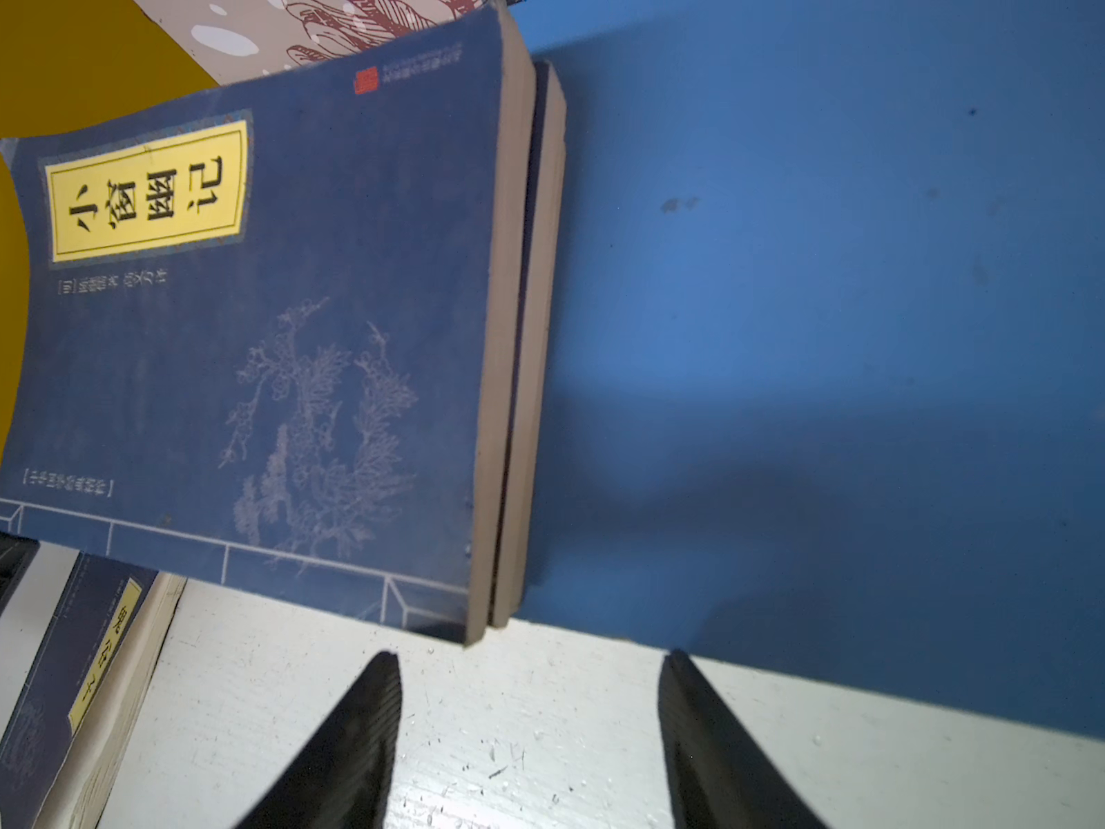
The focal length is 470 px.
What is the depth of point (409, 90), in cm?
11.1
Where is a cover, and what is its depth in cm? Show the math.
Location: (244, 436)
Edge pixels: (226, 585), (257, 80)
Size in the image = sqrt((257 - 226)**2 + (585 - 80)**2) = 506 px
Real size ~ 12.6 cm
Distance = focal length * real size / size in the image = 470 * 12.6 / 506 = 11.7 cm
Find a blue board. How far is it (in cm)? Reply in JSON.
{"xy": [865, 464], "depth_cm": 9.7}
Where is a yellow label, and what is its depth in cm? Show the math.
Location: (156, 194)
Edge pixels: (141, 144), (159, 246)
Size in the image = sqrt((159 - 141)**2 + (246 - 144)**2) = 104 px
Real size ~ 3.2 cm
Distance = focal length * real size / size in the image = 470 * 3.2 / 104 = 14.5 cm
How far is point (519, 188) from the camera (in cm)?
11.0
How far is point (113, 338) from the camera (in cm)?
14.1
